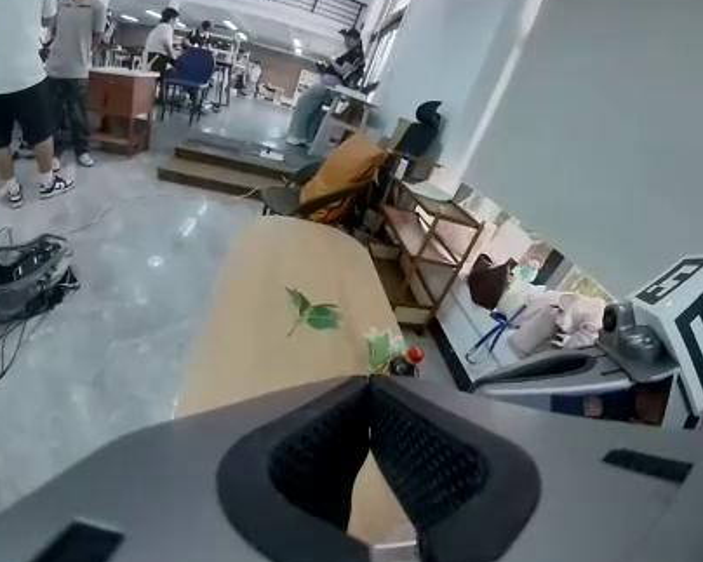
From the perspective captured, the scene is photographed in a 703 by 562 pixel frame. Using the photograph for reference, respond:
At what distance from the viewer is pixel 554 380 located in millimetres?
142

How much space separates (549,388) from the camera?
0.447ft

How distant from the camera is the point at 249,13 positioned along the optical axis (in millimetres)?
3928

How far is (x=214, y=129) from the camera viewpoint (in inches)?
97.39

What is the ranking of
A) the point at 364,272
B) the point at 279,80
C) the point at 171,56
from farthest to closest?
the point at 279,80, the point at 171,56, the point at 364,272

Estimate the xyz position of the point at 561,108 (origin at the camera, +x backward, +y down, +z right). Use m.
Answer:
(-0.936, -0.849, 1.070)

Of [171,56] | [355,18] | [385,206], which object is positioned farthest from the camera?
[355,18]

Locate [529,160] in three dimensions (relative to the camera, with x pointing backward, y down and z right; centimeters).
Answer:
(-113.7, -62.0, 95.2)

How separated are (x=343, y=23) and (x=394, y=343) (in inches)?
333.05

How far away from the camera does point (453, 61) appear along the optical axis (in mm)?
1477

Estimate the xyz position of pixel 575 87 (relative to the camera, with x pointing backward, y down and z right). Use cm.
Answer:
(-84.1, -93.1, 111.8)

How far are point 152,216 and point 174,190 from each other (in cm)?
43.2

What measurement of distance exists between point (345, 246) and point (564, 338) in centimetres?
87.2

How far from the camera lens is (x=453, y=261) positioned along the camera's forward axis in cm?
123.8

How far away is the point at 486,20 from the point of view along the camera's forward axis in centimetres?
112.2

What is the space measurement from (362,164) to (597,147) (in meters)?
1.087

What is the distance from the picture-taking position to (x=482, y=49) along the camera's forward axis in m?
1.183

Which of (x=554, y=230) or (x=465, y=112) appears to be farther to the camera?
(x=465, y=112)

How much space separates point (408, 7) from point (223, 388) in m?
4.362

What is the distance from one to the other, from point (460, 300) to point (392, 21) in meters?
6.189

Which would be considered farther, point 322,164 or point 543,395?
point 322,164

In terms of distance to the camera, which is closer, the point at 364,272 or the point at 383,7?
the point at 364,272

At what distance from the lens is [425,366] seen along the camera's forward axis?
1.299 m
